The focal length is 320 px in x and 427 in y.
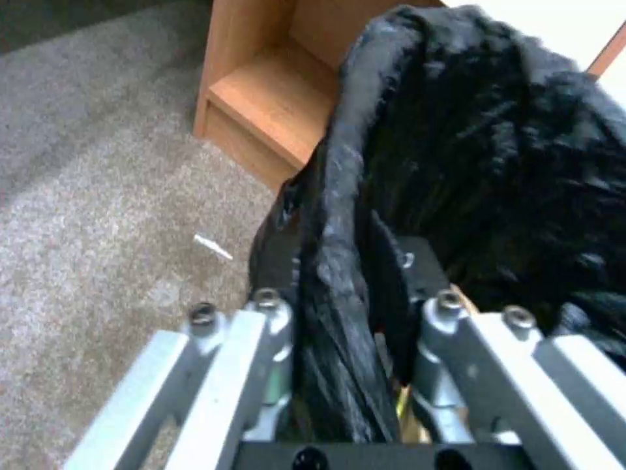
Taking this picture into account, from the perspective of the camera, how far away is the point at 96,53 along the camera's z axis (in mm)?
485

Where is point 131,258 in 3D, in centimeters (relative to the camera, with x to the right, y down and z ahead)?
(-19.6, 1.9, 34.1)

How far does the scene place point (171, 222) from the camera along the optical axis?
0.385 metres

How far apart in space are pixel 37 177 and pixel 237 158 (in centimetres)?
23.7

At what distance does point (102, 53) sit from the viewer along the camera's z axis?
490mm

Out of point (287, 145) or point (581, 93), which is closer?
point (581, 93)

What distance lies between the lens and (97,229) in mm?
341

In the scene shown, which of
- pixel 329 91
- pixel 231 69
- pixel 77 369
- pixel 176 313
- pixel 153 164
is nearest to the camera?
pixel 77 369

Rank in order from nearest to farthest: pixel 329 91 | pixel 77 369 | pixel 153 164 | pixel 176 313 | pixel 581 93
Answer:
pixel 581 93 < pixel 77 369 < pixel 176 313 < pixel 153 164 < pixel 329 91

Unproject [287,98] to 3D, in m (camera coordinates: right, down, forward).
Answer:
(-0.042, -0.168, 0.520)

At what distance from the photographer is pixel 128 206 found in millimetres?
372

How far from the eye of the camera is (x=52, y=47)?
452mm

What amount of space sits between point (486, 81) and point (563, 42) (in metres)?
0.199

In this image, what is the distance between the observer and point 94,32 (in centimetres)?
50.8

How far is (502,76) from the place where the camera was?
0.164 metres

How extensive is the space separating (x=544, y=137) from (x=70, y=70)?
0.559 metres

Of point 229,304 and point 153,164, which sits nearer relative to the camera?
point 229,304

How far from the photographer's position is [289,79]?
0.556 meters

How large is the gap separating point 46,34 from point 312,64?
427 millimetres

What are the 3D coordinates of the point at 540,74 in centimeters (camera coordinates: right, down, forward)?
(11.6, -6.1, 16.0)

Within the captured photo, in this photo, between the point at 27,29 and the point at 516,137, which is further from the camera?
the point at 27,29

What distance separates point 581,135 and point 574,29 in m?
0.177

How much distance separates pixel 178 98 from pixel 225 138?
109mm
